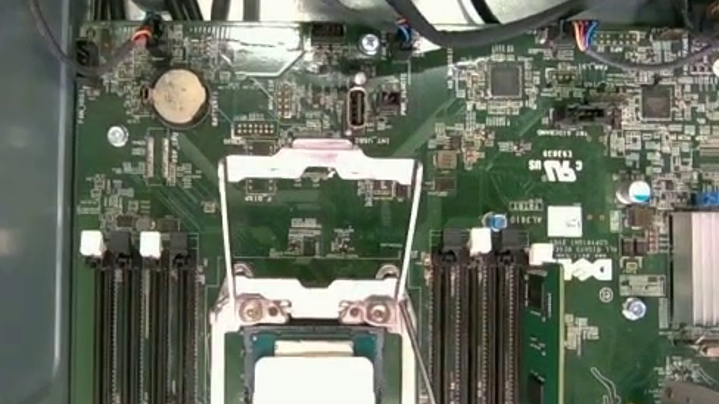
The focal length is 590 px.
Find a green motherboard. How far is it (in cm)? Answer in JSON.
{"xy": [299, 192], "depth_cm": 22.0}
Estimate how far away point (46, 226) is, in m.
0.202
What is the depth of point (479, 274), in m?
0.215
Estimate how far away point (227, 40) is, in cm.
22.2
